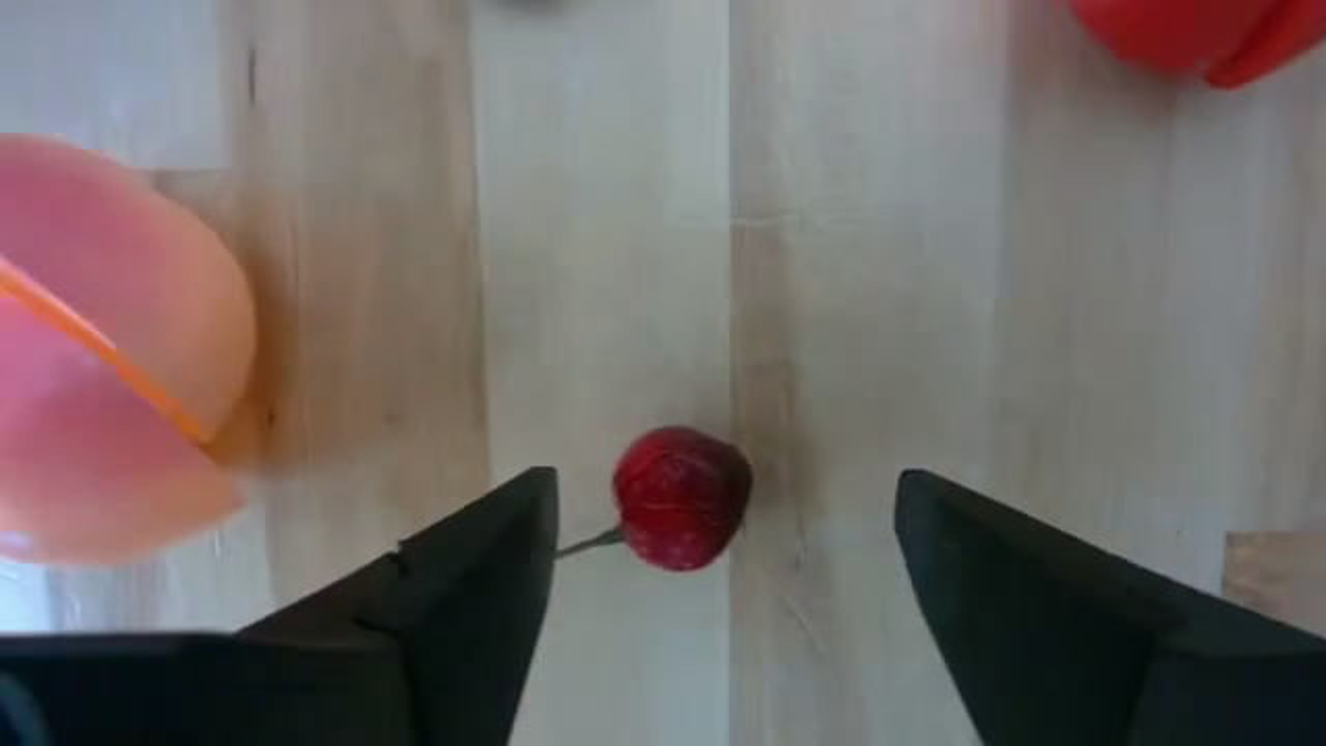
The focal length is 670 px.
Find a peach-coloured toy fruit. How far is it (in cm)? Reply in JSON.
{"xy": [127, 303], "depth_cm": 8.7}
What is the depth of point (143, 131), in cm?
11.6
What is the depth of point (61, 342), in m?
0.08
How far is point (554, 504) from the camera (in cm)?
10.3
